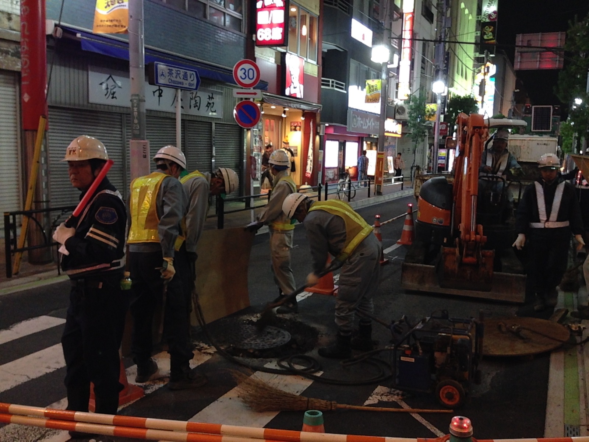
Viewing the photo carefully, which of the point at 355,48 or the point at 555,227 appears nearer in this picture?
the point at 555,227

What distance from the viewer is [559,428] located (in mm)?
3963

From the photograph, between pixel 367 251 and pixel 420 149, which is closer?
pixel 367 251

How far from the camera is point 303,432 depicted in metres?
2.58

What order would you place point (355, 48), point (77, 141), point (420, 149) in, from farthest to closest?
point (420, 149), point (355, 48), point (77, 141)

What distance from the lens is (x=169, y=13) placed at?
14.7 meters

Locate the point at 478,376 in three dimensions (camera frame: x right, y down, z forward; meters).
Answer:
(1.59, 1.34, 4.48)

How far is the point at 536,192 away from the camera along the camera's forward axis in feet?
23.1

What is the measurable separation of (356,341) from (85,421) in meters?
3.27

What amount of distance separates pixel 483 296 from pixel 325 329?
2.61m

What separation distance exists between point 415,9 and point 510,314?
118 feet

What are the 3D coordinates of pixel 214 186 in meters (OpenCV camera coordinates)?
(-0.86, -0.37, 5.56)

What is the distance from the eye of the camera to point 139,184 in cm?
452

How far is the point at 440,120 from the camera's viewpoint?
3909cm

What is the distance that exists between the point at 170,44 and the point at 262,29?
4.34m

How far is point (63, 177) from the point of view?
12125 millimetres

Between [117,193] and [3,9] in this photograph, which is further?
[3,9]

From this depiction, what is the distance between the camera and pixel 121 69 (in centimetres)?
1341

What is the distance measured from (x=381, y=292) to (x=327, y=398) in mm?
3686

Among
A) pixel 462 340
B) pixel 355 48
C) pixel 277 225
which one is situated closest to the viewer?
pixel 462 340

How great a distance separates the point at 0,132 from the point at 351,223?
885 cm

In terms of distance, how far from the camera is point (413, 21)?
34.4 meters

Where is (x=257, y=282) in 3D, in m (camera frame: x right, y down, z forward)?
(-0.60, 1.00, 8.36)
